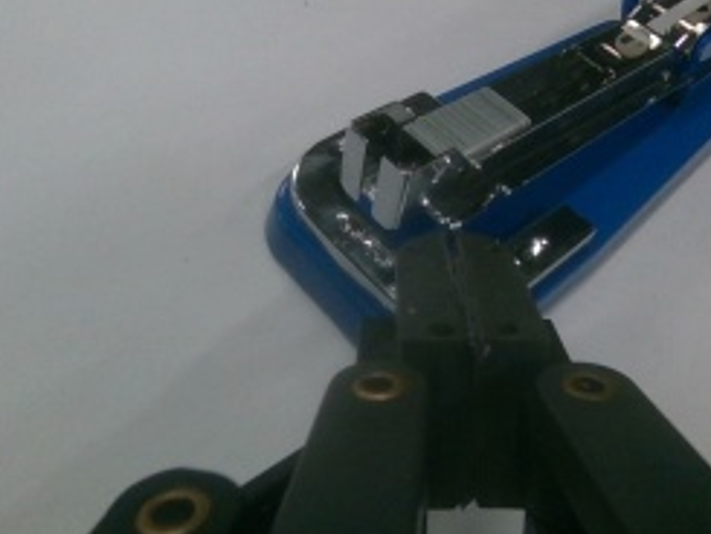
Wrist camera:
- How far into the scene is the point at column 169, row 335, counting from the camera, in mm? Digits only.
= 123
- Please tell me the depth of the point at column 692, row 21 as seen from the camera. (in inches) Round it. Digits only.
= 6
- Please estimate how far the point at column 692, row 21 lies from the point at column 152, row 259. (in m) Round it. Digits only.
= 0.14
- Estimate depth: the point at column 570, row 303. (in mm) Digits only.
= 136
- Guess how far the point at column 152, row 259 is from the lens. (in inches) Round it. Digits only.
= 5
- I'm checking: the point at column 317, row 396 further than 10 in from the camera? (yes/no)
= No
